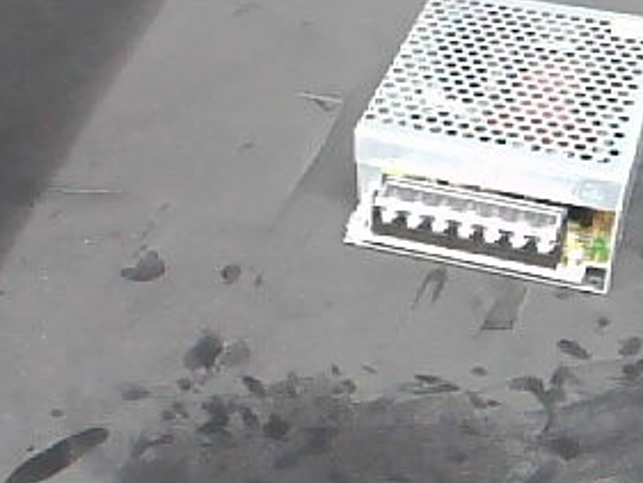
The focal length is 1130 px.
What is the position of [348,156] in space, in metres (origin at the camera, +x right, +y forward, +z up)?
(0.011, 0.453, 0.034)

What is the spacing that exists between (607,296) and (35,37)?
0.29 meters

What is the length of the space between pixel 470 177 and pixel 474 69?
2.19 inches

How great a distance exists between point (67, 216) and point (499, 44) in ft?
0.58

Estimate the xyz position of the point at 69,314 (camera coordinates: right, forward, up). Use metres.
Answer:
(-0.085, 0.398, -0.025)

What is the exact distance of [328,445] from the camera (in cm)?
34.6

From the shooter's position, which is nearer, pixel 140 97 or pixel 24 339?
pixel 24 339

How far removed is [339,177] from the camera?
0.44 m

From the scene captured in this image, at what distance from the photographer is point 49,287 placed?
40.9cm

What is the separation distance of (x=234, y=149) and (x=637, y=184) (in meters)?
0.16

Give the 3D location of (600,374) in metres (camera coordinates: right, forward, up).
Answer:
(0.090, 0.358, -0.043)

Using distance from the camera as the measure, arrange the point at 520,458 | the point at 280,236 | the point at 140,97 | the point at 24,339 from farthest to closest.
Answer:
the point at 140,97, the point at 280,236, the point at 24,339, the point at 520,458

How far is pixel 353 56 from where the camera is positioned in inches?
20.05

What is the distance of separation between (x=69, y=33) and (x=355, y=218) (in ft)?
0.65

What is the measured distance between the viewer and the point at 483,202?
39.0 centimetres

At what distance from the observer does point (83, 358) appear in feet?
1.25

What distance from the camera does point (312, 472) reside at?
1.112 ft

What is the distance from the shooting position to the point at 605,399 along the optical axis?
351 mm

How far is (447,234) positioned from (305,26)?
0.565ft

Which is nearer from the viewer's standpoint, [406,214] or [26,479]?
[26,479]

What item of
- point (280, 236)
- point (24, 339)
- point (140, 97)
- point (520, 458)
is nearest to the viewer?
point (520, 458)

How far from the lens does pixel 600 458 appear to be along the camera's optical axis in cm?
33.4

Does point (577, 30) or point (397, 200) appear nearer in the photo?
point (397, 200)
